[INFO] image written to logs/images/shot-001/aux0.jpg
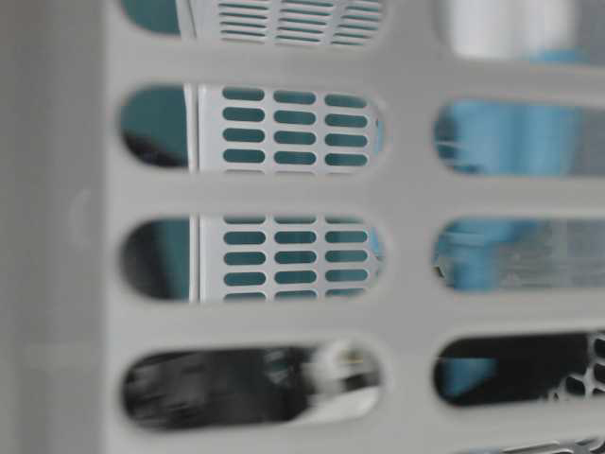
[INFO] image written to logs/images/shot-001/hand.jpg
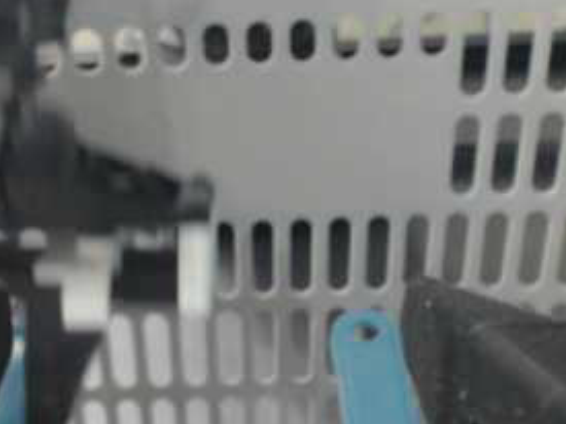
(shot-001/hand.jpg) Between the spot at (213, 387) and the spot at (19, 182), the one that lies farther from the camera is the spot at (213, 387).
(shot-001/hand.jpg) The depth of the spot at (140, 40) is 44.7 centimetres.
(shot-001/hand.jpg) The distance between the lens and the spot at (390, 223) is 52.1 centimetres.
